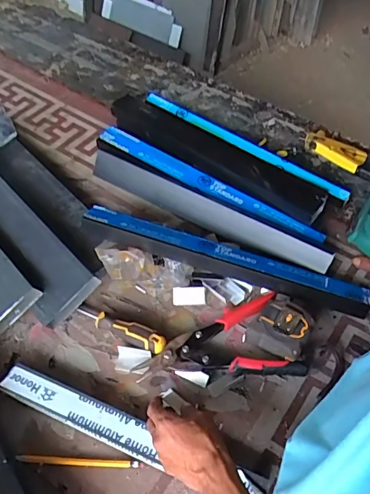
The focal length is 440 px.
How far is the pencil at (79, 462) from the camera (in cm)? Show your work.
Edges: (15, 458), (144, 465)
True size across the view ≈ 16.0 cm
Size in pixels = √((144 - 15)² + (465 - 458)²) = 129 px
Depth = focal length × true size / size in pixels = 440 × 16.0 / 129 = 54.6 cm
